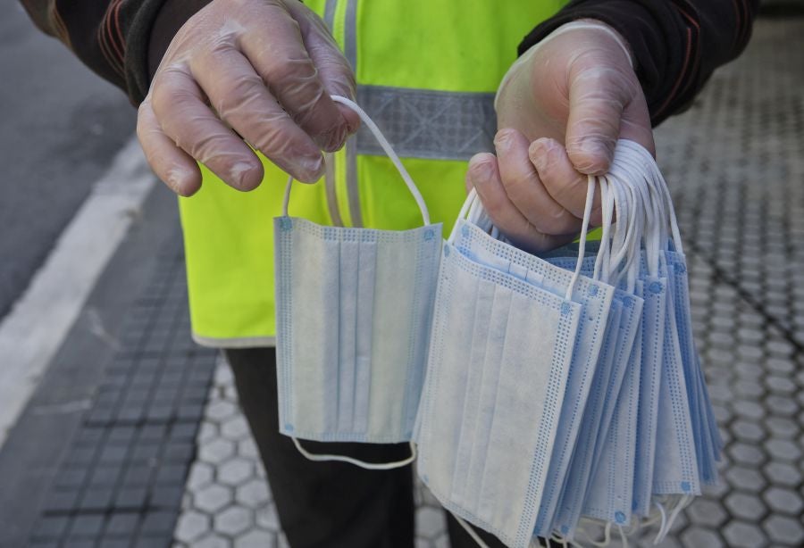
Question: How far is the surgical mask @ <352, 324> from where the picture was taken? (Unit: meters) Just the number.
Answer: 0.915

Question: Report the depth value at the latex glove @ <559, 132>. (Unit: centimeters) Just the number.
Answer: 88.7

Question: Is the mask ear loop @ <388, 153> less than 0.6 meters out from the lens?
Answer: No.

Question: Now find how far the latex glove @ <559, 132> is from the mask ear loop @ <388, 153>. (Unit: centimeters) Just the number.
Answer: 13.8

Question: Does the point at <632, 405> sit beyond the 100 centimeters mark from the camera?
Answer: No.

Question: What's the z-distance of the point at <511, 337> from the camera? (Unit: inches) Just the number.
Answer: 32.3

